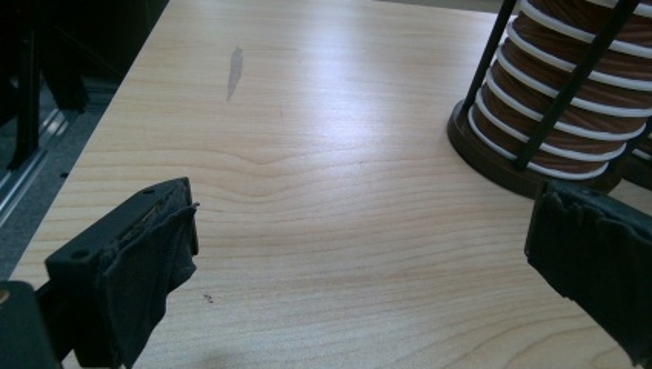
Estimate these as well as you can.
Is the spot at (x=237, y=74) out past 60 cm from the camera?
nope
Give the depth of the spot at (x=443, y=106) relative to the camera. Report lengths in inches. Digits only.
10.2
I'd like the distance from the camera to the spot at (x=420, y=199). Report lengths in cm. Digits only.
18.0
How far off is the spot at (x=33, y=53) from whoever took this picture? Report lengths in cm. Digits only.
100.9
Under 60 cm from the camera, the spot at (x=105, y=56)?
nope
